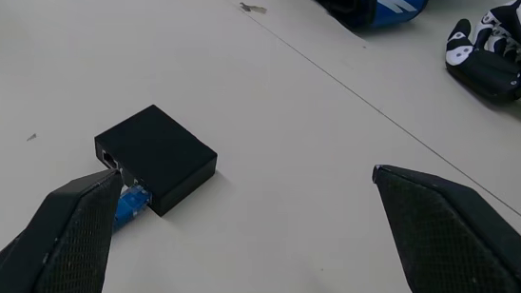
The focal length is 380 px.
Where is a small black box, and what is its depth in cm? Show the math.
Pixel: (156, 154)
Edge pixels: (121, 122), (193, 189)
Apparent span = sqrt((193 - 121)**2 + (189 - 122)**2) = 98 px
Real span ~ 5.6 cm
Depth = focal length * real span / apparent span = 380 * 5.6 / 98 = 21.7 cm
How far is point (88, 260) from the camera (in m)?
0.076
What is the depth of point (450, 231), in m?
0.071
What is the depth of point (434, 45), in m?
0.391
